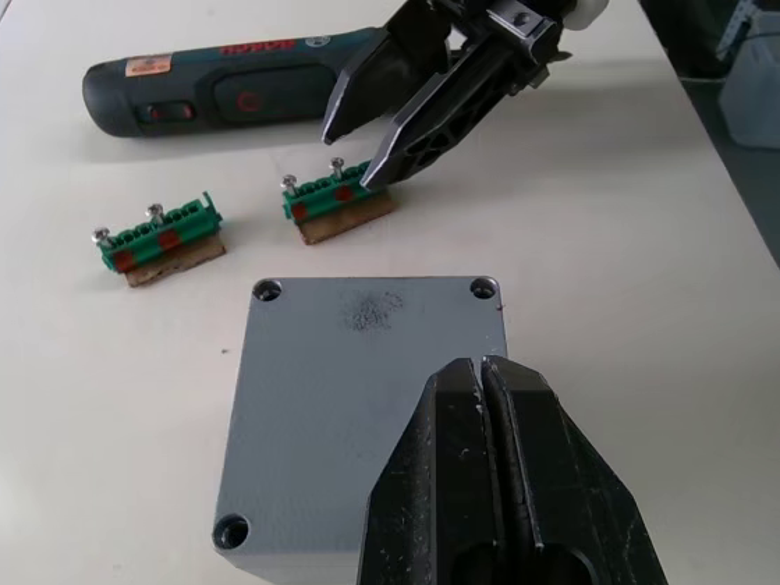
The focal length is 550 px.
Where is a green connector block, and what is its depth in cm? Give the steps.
Location: (135, 247)
Opposite edges: (105, 261), (215, 210)
Apparent size = sqrt((215 - 105)^2 + (261 - 210)^2) = 121 px
Real size ≈ 4.8 cm
Distance from the camera = focal length * real size / apparent size = 550 * 4.8 / 121 = 21.8 cm
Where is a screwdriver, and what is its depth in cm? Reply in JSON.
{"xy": [277, 80], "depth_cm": 25.0}
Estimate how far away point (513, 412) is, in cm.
7.3
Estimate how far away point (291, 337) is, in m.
0.147
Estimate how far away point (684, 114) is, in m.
0.287
